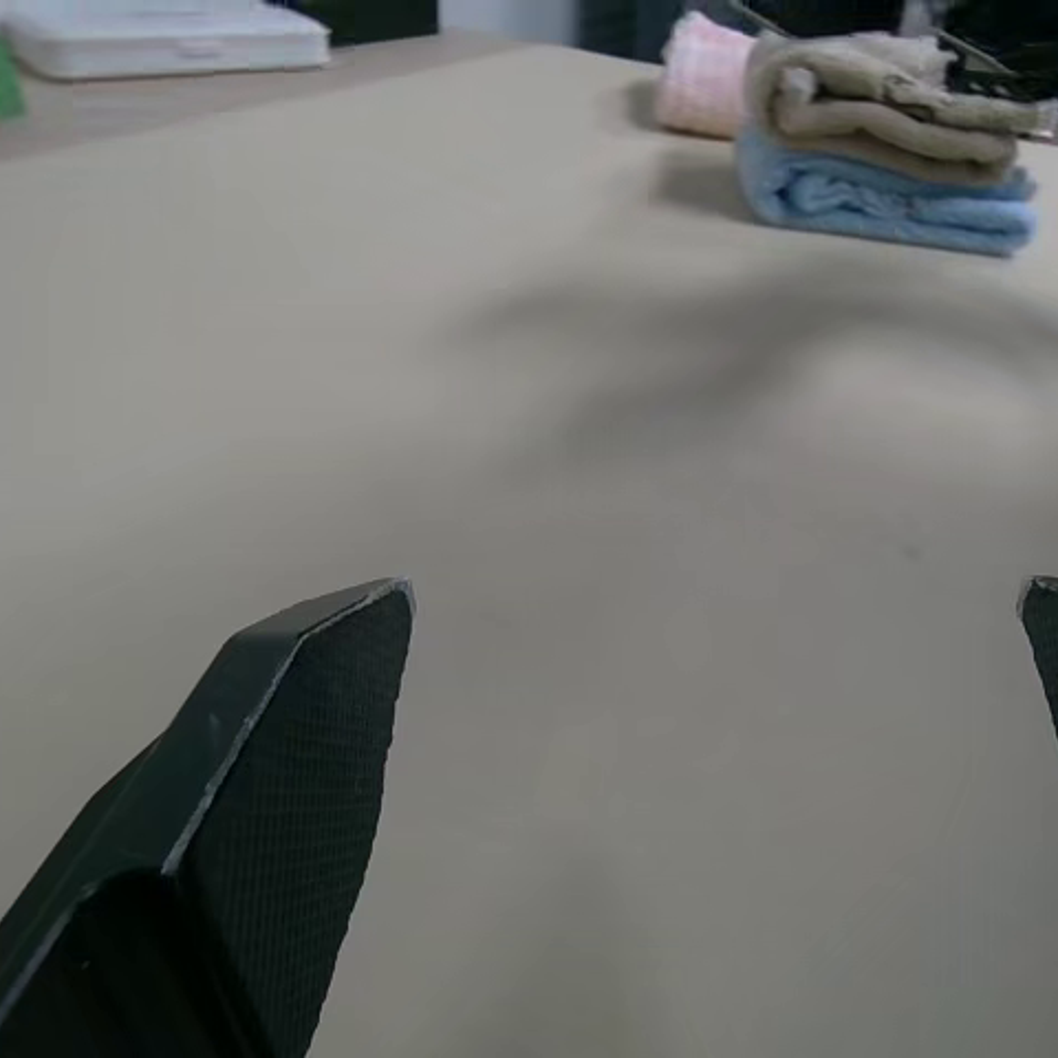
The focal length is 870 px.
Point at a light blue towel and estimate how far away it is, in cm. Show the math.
Position in the image: (796, 188)
Edge pixels: (739, 172), (1035, 219)
Apparent size = sqrt((1035 - 739)^2 + (219 - 172)^2) = 300 px
Physical size: about 15.7 cm
Depth = focal length * physical size / apparent size = 870 * 15.7 / 300 = 45.5 cm
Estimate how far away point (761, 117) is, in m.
0.441
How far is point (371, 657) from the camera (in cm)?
8.9
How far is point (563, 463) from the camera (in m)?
0.251
